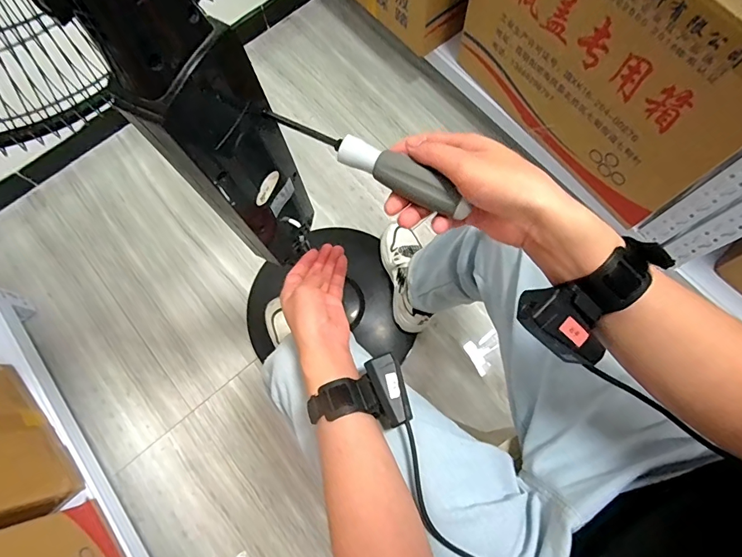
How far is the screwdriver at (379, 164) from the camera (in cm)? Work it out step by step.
Edge pixels: (269, 111), (466, 217)
Physical size across the view ≈ 18.1 cm
Size in the image = sqrt((466 - 269)^2 + (217 - 111)^2) = 224 px
Focal length ≈ 430 px
Distance = focal length * physical size / size in the image = 430 * 18.1 / 224 = 34.7 cm
